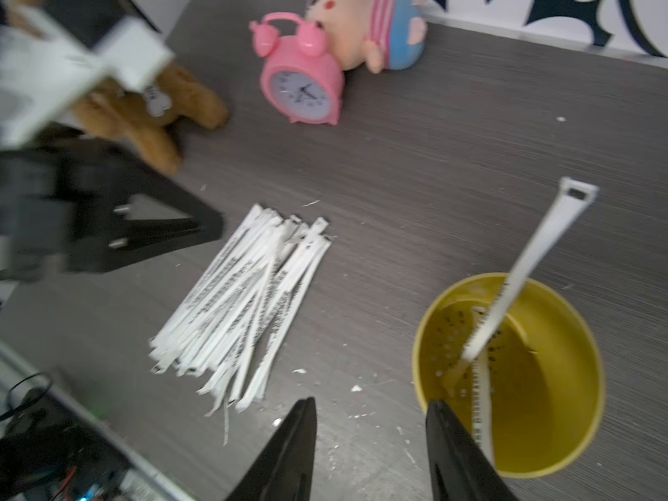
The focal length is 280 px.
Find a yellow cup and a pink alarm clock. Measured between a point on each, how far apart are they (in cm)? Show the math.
Yellow cup: pixel (547, 373), depth ≈ 23.2 cm
Pink alarm clock: pixel (302, 75), depth ≈ 35.9 cm
Gap across the image ≈ 38.4 cm
Depth gap = 35.9 − 23.2 = 12.7 cm
Distance = √(gap across the image² + depth gap²) = √(38.4² + 12.7²) = 40.4 cm
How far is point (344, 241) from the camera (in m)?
0.38
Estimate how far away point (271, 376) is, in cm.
35.9
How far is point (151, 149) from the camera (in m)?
0.43
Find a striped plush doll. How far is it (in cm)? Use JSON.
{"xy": [375, 30], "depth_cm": 36.9}
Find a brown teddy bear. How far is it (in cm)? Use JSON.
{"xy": [116, 113], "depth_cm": 35.4}
